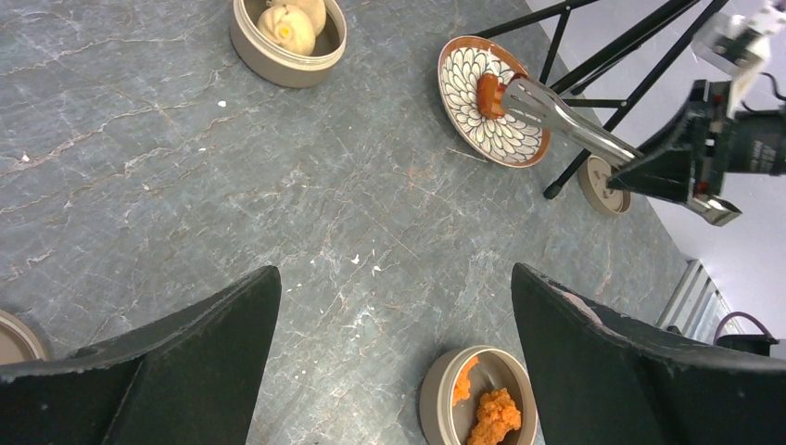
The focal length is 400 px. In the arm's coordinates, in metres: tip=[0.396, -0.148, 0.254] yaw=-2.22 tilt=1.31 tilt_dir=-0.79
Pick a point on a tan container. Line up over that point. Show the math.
Tan container: at (293, 69)
Going straight down, the gripper lands at: (270, 342)
Gap right in the picture ≈ -0.015 m (measured in the arm's xy plane; from this camera angle, the point appears right of the landing spot)
Gap up in the picture ≈ 0.258 m
Picture right, in the arm's axes = (cos(yaw), sin(yaw)) = (cos(-2.22), sin(-2.22)) = (-0.605, -0.797)
Picture up, in the arm's axes = (-sin(yaw), cos(yaw)) = (0.797, -0.605)
Move = gap right × picture right + gap up × picture up = -0.015 × (-0.605, -0.797) + 0.258 × (0.797, -0.605) = (0.215, -0.144) m
Target = tip + move = (0.396, -0.148) + (0.215, -0.144) = (0.611, -0.292) m
Length of the move = √(0.215² + (-0.144)²) = 0.259 m
Already lined up (within 0.02 m)? 0.259 ≥ 0.02, so no
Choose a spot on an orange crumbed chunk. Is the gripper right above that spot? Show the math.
Orange crumbed chunk: at (498, 413)
Going straight down, the gripper lands at: (270, 342)
Gap right in the picture ≈ 0.226 m
Gap up in the picture ≈ -0.062 m
Picture right, in the arm's axes = (cos(yaw), sin(yaw)) = (cos(-2.22), sin(-2.22)) = (-0.605, -0.797)
Picture up, in the arm's axes = (-sin(yaw), cos(yaw)) = (0.797, -0.605)
Move = gap right × picture right + gap up × picture up = 0.226 × (-0.605, -0.797) + (-0.062) × (0.797, -0.605) = (-0.186, -0.143) m
Target = tip + move = (0.396, -0.148) + (-0.186, -0.143) = (0.210, -0.291) m
Length of the move = √((-0.186)² + (-0.143)²) = 0.235 m
Lined up (within 0.02 m)? 0.235 ≥ 0.02, so no
